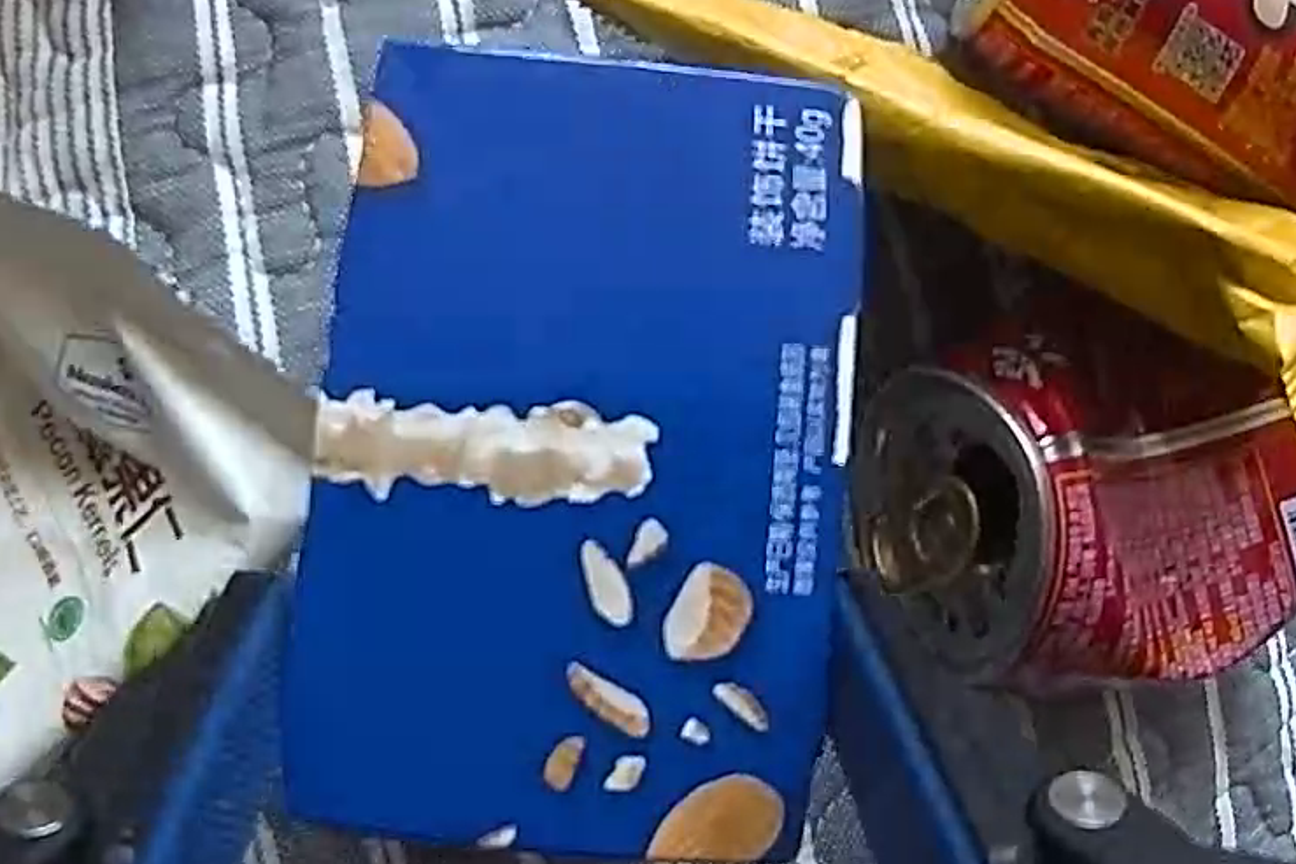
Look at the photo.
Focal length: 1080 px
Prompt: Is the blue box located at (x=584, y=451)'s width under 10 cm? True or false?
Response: true

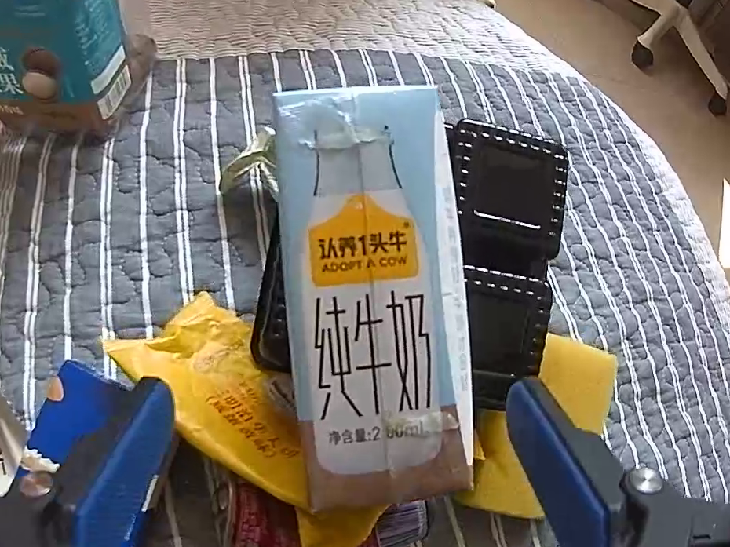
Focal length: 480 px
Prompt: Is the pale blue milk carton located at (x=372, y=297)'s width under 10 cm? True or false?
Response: true

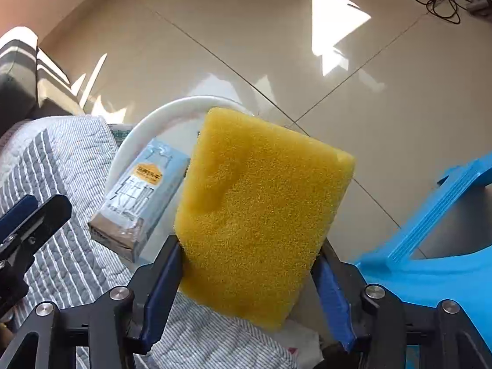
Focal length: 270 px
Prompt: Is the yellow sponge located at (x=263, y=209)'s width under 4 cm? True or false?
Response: false

